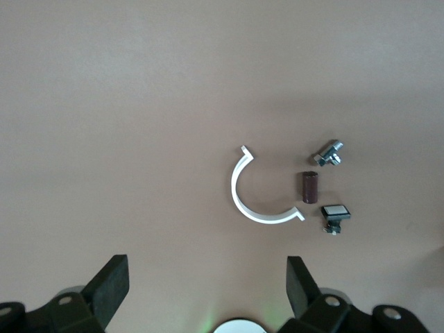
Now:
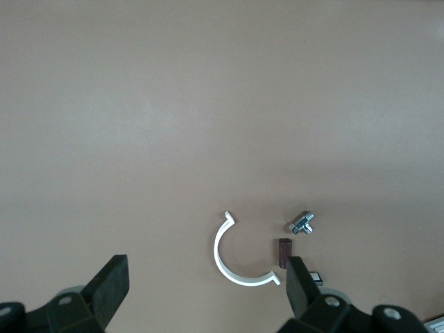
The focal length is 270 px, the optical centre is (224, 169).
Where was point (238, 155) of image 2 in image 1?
[254, 78]
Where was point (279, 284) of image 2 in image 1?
[303, 219]
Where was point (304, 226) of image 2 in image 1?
[331, 157]
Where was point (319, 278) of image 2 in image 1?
[346, 210]
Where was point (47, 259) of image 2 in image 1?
[52, 211]
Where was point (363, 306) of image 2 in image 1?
[389, 235]
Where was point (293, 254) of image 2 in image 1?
[318, 188]
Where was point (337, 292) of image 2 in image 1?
[364, 223]
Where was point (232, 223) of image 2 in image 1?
[251, 158]
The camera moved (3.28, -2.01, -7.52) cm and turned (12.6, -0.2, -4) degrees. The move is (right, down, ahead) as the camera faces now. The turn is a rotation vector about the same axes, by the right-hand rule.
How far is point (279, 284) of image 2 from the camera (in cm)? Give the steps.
Match in image 1: (303, 219)
Lens distortion: small
With the camera's turn undone = (303, 219) rotated by (-12.6, 0.2, 4) degrees = (304, 290)
Shift in x = 304 - 279 = 25 px
Pixels from centre = 304 - 224 = 80 px
Depth = (focal length · move right - pixels from centre · move ahead) / shift = (270 · 3.28 - 80 · (-7.52)) / 25 = (885.6 - (-601.6)) / 25 = 1487.2 / 25 = 59.5 cm
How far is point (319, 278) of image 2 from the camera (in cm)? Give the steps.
Match in image 1: (346, 210)
Lens distortion: small
With the camera's turn undone = (346, 210) rotated by (-12.6, 0.2, 4) degrees = (350, 283)
Shift in x = 350 - 319 = 31 px
Pixels from centre = 350 - 224 = 126 px
Depth = (focal length · move right - pixels from centre · move ahead) / shift = (270 · 3.28 - 126 · (-7.52)) / 31 = (885.6 - (-947.52)) / 31 = 1833.12 / 31 = 59.1 cm
